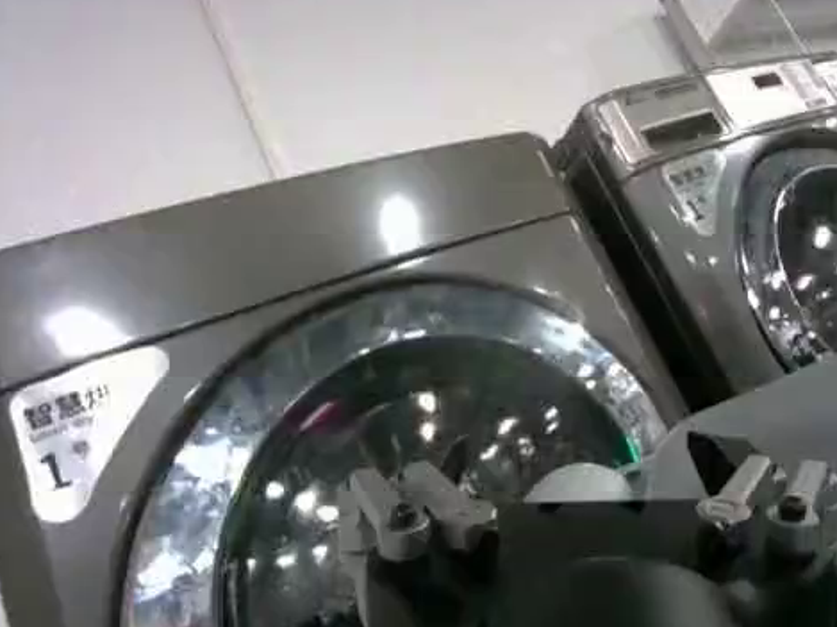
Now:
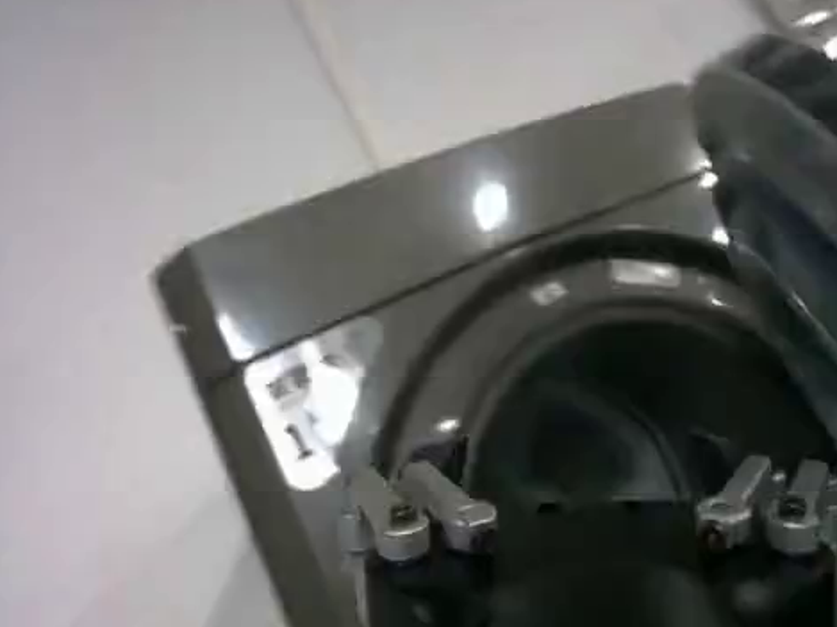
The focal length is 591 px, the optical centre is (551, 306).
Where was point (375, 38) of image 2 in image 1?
[257, 30]
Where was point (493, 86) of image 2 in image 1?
[380, 94]
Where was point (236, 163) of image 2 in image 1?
[77, 144]
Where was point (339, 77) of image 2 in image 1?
[212, 66]
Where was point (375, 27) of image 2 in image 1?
[259, 19]
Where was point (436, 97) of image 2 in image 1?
[317, 98]
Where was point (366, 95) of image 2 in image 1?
[240, 88]
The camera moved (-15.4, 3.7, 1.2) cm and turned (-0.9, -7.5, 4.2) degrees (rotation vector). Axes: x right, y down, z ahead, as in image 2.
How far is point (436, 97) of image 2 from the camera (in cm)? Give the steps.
In image 1: (317, 98)
Lens distortion: small
Without the rotation = (317, 98) rotated by (0.9, 7.5, -4.2) degrees = (387, 111)
Shift in x = 387 - 436 = -49 px
Pixels from centre = 387 - 551 = -164 px
Depth = (focal length × move right - pixels from centre × move ahead) / shift = (591 × (-15.4) - (-164) × 1.2) / (-49) = (-9101.4 - (-196.8)) / (-49) = -8904.6 / (-49) = 181.7 cm
